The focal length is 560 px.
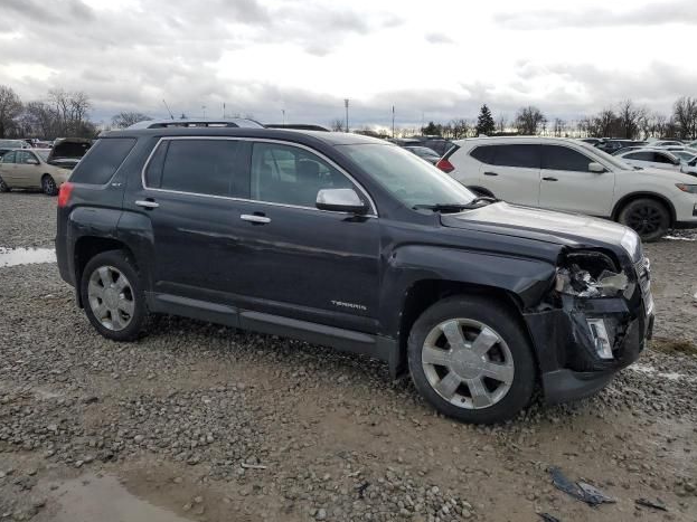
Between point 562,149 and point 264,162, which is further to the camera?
point 562,149

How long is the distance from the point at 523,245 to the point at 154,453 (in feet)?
7.81

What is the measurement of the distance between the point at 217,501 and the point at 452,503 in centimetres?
115

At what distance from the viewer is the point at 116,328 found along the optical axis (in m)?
4.76

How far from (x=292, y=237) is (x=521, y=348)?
64.5 inches

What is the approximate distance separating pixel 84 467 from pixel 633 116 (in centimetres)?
8736

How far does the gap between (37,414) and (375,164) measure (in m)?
2.75

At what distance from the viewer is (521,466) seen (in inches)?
120

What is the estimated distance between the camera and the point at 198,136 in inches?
175

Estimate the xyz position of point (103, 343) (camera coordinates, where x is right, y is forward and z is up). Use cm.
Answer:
(-207, 477, -70)

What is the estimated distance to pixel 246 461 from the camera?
10.1 feet

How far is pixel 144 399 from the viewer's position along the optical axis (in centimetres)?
377

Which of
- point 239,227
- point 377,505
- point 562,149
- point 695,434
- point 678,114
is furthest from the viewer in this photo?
point 678,114

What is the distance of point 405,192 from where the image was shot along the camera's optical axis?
3846mm

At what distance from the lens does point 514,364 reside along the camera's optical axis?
3.23 meters

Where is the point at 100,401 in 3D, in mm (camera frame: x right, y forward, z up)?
(-1645, 3741, -934)

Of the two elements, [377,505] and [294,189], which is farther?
[294,189]

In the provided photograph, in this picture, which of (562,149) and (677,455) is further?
(562,149)

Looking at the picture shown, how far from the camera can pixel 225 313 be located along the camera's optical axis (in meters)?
4.21

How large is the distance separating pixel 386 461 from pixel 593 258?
5.56 ft

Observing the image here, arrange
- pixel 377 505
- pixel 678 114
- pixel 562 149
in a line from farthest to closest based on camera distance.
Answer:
pixel 678 114
pixel 562 149
pixel 377 505

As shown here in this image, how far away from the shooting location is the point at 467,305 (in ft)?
10.9

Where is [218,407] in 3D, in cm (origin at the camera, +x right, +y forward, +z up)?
(-84, 365, -95)
